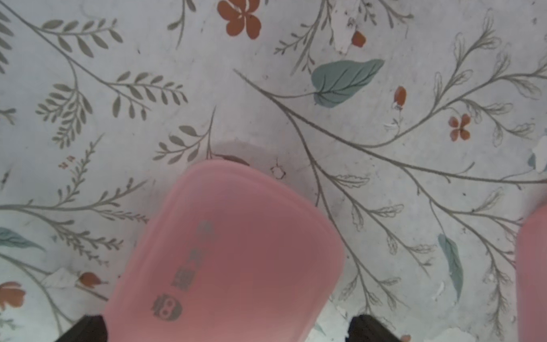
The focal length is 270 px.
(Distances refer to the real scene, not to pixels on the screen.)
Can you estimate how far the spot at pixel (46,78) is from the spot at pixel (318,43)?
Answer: 105mm
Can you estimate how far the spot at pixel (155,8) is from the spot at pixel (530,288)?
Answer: 205mm
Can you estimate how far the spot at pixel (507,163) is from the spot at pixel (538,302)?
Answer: 68mm
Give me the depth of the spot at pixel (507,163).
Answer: 139mm
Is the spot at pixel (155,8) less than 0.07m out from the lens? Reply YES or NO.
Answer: NO
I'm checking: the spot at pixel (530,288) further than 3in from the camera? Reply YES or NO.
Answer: YES
